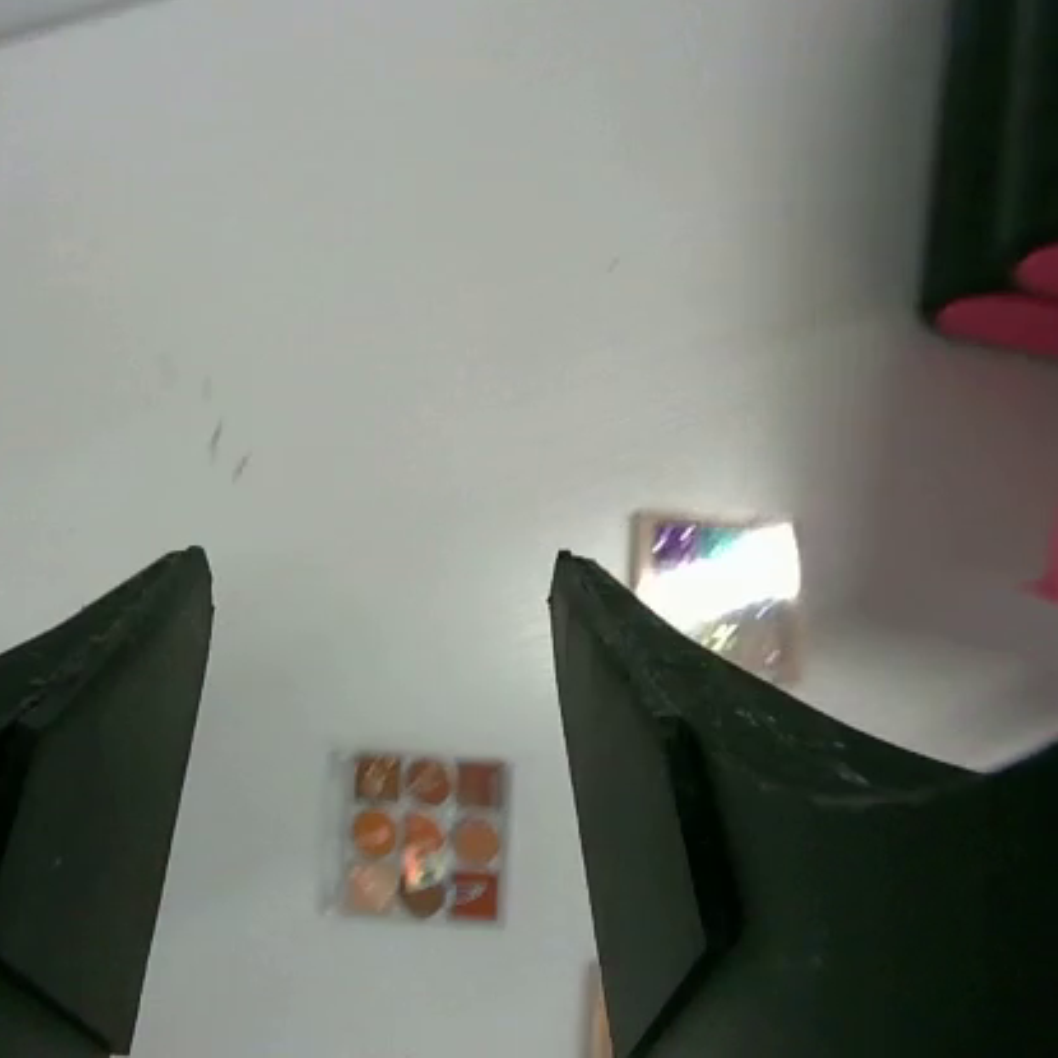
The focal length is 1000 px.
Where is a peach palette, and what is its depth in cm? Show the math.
Pixel: (419, 852)
Edge pixels: (337, 833), (505, 840)
Size in the image = √((505 − 337)² + (840 − 833)²) = 168 px
Real size ≈ 6.8 cm
Depth = focal length × real size ÷ size in the image = 1000 × 6.8 ÷ 168 = 40.5 cm
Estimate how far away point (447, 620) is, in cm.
42.0
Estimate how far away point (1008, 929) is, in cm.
3.9
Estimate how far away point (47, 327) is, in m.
0.445
